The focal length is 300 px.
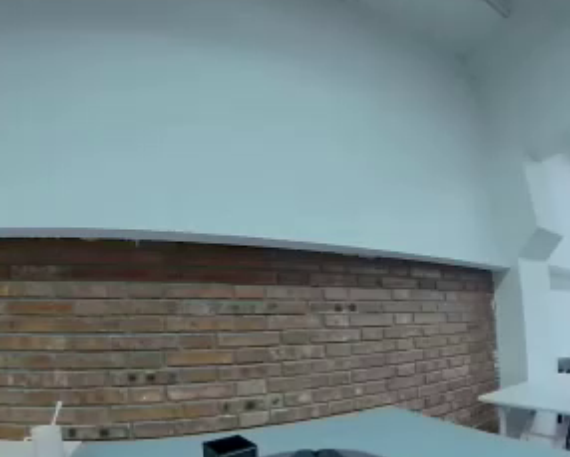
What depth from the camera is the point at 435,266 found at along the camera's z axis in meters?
1.364

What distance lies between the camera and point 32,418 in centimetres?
67.3

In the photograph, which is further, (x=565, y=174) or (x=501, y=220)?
(x=565, y=174)

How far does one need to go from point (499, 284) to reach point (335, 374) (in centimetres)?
113.2

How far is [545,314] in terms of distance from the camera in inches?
52.11

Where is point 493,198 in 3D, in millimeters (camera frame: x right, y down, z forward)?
(1133, -208, 1475)

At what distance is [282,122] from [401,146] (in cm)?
55.7

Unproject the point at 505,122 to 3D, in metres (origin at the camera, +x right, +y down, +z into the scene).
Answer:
(1.296, -0.695, 1.573)

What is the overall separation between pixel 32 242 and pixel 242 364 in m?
0.824

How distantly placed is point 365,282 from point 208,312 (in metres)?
0.643

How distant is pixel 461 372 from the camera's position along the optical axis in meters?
1.236

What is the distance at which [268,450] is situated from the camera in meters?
0.630

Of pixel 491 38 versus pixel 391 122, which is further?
pixel 491 38

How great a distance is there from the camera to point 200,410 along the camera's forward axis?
0.851 m

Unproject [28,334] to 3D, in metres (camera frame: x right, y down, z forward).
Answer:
(-0.824, 0.293, 0.761)

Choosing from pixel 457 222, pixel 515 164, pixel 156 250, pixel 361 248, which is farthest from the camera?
pixel 515 164

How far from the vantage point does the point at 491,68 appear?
5.530 feet

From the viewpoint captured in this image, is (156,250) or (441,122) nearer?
(156,250)

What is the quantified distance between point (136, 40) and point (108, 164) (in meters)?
0.525

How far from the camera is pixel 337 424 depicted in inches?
31.64

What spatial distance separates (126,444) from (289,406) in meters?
0.559

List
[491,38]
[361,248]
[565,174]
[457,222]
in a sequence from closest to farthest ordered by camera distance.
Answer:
[361,248], [457,222], [491,38], [565,174]

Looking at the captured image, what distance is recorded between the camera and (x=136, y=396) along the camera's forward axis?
31.78 inches
